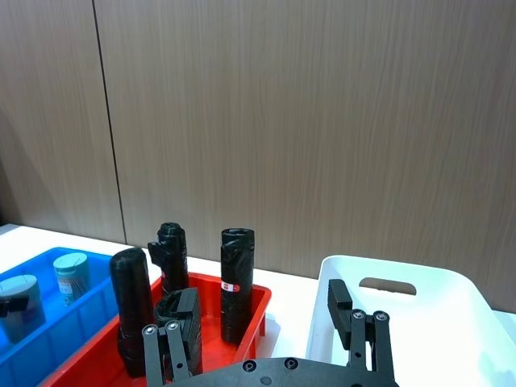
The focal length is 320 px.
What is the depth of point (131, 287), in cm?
35.9
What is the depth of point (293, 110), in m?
0.534
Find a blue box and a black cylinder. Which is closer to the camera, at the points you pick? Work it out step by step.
Blue box: pixel (29, 360), depth ≈ 36.8 cm
Black cylinder: pixel (237, 246), depth ≈ 41.4 cm
Depths: 36.8 < 41.4
Answer: blue box
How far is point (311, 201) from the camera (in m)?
0.571
